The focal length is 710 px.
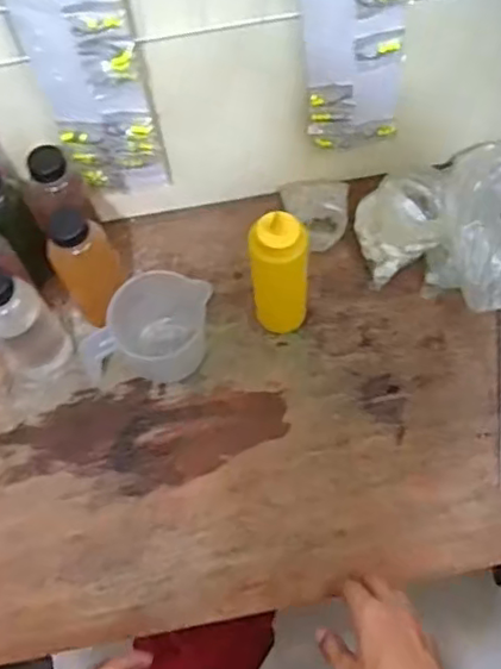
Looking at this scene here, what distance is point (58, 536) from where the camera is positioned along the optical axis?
2.488 feet

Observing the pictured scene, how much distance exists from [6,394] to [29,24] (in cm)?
41.2

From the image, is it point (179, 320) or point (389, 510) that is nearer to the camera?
point (389, 510)

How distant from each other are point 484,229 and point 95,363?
0.465 metres

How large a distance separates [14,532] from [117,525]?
0.108 m

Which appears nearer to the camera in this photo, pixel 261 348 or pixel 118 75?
pixel 118 75

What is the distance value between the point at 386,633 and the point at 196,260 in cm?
48.8

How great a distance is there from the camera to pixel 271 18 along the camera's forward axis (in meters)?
0.671

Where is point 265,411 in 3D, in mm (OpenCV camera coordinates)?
(18, 85, 806)

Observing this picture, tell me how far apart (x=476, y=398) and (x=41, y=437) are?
48.9 cm

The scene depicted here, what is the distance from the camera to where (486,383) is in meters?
0.793

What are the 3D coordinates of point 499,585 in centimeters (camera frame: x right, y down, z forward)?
(47.3, 47.2, 136.5)

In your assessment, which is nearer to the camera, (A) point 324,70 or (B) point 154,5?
(B) point 154,5

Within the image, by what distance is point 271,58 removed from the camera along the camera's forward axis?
28.21 inches

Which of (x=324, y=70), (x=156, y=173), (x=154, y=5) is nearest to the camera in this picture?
(x=154, y=5)

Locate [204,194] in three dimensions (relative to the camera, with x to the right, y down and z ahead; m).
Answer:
(-0.059, -0.182, 0.905)

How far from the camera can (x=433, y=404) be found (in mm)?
790

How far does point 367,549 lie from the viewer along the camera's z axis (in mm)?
755

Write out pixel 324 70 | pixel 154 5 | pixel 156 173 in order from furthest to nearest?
pixel 156 173
pixel 324 70
pixel 154 5

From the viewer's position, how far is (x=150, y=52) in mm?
684

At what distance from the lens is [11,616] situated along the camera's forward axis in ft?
2.417

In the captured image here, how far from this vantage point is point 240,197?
0.918 m

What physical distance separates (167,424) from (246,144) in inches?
13.43
